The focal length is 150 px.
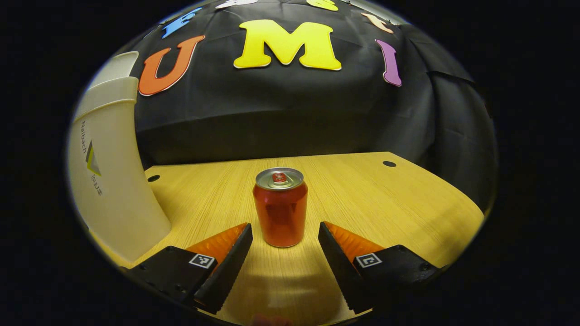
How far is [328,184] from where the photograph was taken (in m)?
0.332

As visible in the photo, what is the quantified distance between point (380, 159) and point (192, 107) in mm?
690

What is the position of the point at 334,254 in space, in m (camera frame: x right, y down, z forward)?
(0.036, 0.079, 0.091)

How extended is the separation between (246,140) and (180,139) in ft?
0.809

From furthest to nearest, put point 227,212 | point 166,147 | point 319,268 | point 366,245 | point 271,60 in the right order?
point 166,147
point 271,60
point 227,212
point 319,268
point 366,245

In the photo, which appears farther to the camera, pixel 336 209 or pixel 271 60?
pixel 271 60

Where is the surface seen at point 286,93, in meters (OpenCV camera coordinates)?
(-0.007, -0.252, 0.386)

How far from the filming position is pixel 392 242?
15.1cm

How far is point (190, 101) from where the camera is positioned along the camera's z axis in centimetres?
34.5

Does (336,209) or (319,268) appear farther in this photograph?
(336,209)

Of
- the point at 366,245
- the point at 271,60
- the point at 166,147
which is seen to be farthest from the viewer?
the point at 166,147

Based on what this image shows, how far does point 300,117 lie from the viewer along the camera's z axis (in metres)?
0.429

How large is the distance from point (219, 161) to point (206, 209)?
28.0 centimetres

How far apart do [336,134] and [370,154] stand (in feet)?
0.587

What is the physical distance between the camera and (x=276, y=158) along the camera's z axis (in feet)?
1.644

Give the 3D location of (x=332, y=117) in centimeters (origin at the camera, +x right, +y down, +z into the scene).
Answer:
(14.5, -18.8, 44.3)

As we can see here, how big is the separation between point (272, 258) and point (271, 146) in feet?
1.269

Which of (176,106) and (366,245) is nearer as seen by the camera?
(366,245)

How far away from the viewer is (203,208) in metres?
0.245

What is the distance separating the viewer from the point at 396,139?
1.728 ft

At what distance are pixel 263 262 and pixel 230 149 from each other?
41.0cm

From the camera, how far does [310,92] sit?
0.388m

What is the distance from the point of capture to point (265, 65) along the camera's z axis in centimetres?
33.8
